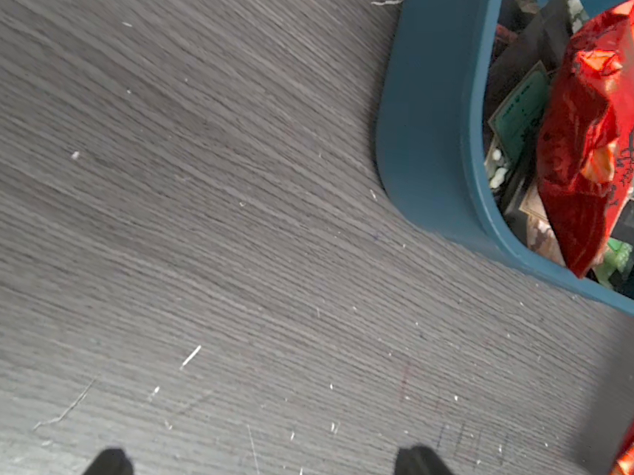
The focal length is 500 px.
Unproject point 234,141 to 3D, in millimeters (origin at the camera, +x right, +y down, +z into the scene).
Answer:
(-33, -36, 192)

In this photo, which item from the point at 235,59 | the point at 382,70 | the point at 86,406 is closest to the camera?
the point at 86,406

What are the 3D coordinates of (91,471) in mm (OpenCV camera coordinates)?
(-39, 38, 83)

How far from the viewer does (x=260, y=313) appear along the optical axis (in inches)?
8.02

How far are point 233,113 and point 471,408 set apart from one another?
19.8 cm

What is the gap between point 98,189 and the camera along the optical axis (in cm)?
16.2

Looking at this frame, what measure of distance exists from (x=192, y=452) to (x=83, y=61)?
0.140m

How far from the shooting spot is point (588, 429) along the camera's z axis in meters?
0.359

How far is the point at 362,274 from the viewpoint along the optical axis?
236 millimetres

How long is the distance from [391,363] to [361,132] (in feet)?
0.343

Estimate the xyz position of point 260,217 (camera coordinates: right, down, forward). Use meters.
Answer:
(-0.024, -0.008, 0.201)

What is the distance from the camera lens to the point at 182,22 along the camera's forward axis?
0.176 m

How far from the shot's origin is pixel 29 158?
148mm

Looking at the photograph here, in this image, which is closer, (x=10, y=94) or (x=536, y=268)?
(x=10, y=94)

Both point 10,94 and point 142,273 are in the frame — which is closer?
point 10,94

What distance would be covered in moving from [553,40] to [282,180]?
0.133m

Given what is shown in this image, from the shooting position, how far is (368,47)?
0.756 ft

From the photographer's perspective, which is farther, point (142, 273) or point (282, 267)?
point (282, 267)

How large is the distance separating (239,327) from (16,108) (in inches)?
4.34

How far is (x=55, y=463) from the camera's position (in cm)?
15.8

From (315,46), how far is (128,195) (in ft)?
0.335

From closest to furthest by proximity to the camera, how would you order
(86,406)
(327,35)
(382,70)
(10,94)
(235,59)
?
(10,94) → (86,406) → (235,59) → (327,35) → (382,70)

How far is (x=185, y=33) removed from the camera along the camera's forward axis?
177mm
